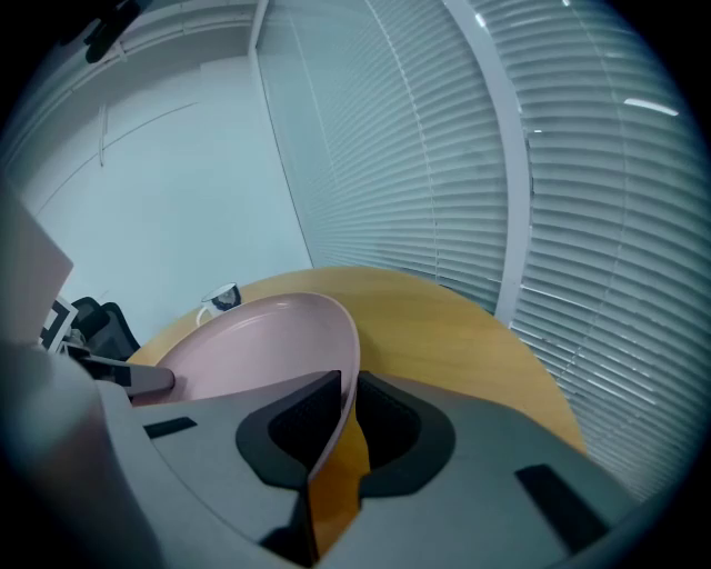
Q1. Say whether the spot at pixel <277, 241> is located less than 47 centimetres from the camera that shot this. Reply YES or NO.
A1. NO

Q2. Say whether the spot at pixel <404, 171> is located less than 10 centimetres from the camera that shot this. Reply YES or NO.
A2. NO

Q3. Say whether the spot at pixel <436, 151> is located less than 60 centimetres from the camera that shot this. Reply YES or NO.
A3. YES

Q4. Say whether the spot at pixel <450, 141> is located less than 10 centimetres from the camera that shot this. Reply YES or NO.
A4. NO

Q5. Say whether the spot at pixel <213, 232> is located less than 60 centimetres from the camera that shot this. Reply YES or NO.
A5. NO

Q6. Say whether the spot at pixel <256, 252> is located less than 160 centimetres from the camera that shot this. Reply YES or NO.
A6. YES

